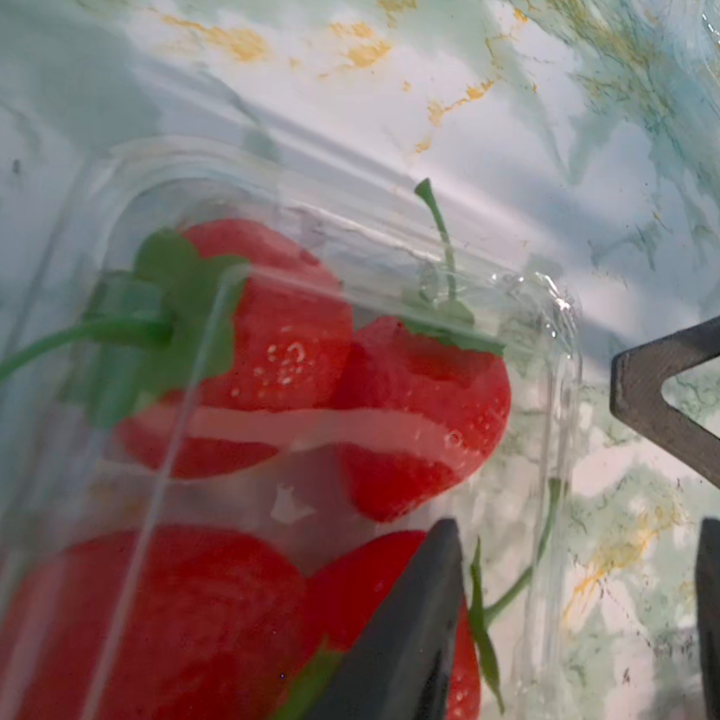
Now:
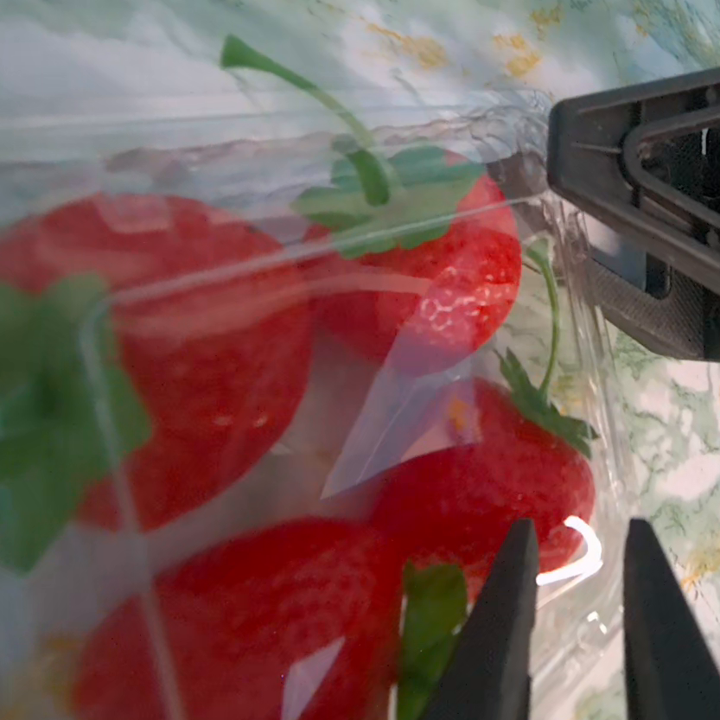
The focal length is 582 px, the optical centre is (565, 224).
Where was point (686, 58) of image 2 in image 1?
[577, 42]
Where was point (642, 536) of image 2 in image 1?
on the gripper
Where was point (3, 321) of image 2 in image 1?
moved
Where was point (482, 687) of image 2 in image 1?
on the gripper
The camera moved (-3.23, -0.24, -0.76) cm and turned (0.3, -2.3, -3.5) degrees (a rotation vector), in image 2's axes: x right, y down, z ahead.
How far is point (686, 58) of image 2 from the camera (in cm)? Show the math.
Match in image 1: (577, 42)
Lens distortion: small, but non-square pixels can throw off triangulation
Estimated depth ~ 24.3 cm
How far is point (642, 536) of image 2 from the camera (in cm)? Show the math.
Match in image 1: it moves with the camera, so can't triangulate
Estimated depth ~ 8.9 cm
